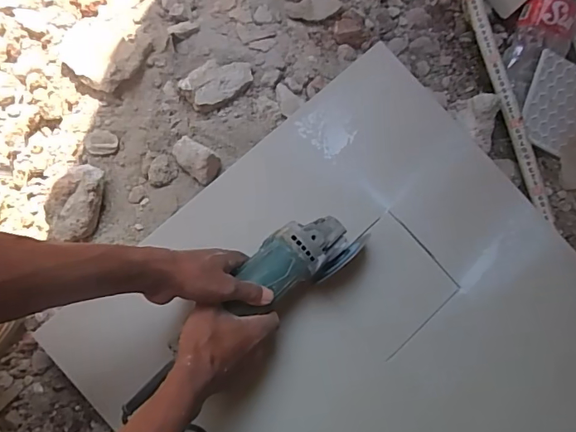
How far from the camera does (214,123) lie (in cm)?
64.9

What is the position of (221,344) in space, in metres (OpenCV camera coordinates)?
(-0.064, 0.124, 0.450)

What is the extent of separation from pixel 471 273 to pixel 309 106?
0.312 metres

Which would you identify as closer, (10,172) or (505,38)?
(10,172)

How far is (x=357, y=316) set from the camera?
631 millimetres

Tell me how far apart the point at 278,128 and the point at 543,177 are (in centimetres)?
39.3

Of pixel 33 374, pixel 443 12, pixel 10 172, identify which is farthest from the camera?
pixel 443 12

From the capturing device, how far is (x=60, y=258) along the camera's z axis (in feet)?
1.172

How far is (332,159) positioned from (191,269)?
28.0cm

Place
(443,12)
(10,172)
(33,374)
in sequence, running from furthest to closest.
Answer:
(443,12) > (10,172) > (33,374)

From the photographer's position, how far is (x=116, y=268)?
1.273 ft

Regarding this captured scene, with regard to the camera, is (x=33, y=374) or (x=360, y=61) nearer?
(x=33, y=374)

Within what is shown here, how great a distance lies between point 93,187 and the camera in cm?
58.6

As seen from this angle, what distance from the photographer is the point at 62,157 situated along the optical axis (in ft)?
2.073

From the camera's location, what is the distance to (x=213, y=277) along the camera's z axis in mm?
449

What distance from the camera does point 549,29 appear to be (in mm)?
682

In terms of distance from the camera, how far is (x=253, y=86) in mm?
669

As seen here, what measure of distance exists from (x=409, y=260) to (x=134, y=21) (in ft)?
1.739

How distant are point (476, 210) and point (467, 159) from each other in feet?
0.236

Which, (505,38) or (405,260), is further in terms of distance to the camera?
(505,38)

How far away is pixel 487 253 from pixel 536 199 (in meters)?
0.111

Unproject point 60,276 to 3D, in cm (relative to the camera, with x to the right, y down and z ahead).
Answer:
(-17.3, 4.6, 35.1)

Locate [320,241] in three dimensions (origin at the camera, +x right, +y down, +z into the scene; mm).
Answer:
(38, 30, 552)
